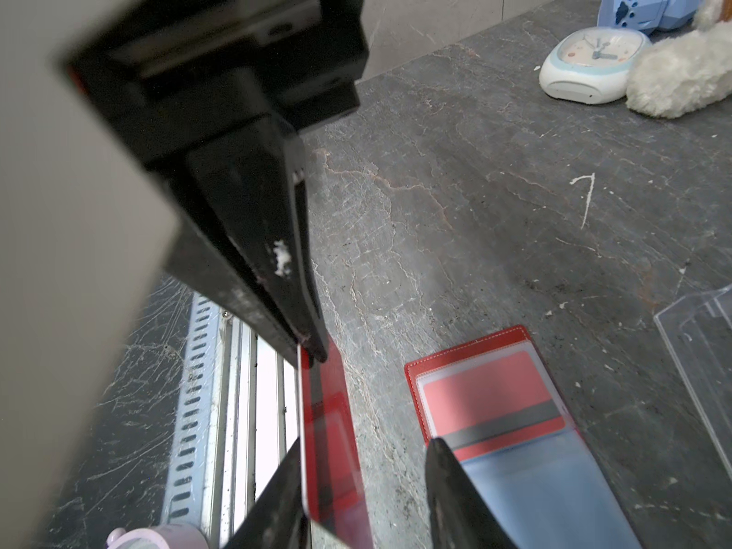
What's the z-distance of the credit card near [330, 428] from the camera?
1. 141 mm
2. 72 mm
3. 100 mm
4. 198 mm
3.
please estimate depth for the surface at [676, 333]
1. 223 mm
2. 81 mm
3. 135 mm
1.
How far is the surface at [533, 365] away from the surface at [407, 116]?
1. 189 mm
2. 361 mm
2.
